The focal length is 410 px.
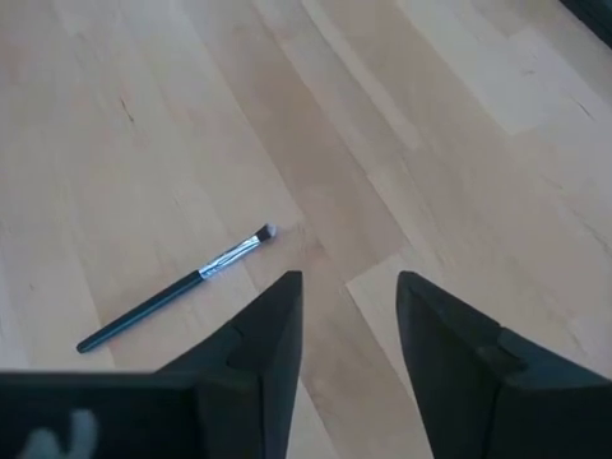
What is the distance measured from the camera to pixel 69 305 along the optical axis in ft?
0.859

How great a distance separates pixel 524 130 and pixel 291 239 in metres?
0.167

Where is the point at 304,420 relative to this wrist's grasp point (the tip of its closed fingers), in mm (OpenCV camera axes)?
(-14, 84, 115)

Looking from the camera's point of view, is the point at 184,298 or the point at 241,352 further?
the point at 184,298

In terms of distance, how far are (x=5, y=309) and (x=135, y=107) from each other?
0.161 metres

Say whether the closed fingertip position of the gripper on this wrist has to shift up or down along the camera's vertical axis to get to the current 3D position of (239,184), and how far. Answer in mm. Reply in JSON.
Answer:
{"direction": "up", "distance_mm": 49}

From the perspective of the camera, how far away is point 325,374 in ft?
0.756

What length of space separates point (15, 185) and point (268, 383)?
314 millimetres

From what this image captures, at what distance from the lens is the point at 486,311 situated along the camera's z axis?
23.2 cm

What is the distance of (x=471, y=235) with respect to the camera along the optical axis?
24.8cm

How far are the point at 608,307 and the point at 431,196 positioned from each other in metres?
0.115

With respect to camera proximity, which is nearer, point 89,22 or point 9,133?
point 9,133

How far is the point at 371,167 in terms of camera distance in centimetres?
27.0

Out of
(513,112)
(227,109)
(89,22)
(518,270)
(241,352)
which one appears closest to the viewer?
(241,352)

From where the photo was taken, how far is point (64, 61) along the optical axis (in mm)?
332

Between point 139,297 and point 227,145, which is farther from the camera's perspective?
point 227,145

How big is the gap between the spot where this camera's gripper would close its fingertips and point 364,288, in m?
0.138

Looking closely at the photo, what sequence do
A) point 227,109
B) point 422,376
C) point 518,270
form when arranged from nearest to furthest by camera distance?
point 422,376, point 518,270, point 227,109

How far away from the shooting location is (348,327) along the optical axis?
0.780 feet

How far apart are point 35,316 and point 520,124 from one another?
33.4cm

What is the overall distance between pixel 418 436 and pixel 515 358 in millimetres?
177

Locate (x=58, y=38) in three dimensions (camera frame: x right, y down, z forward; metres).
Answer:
(-0.203, -0.156, 0.342)

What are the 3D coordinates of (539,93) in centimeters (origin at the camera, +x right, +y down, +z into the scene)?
(15.7, -9.1, 27.4)

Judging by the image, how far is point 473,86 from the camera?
28.2 centimetres

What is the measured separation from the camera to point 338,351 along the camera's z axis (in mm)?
234

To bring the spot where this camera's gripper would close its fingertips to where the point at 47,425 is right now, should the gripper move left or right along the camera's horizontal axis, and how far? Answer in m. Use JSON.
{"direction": "left", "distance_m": 0.035}

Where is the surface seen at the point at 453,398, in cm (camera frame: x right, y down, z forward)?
(2.6, 3.0, 7.3)
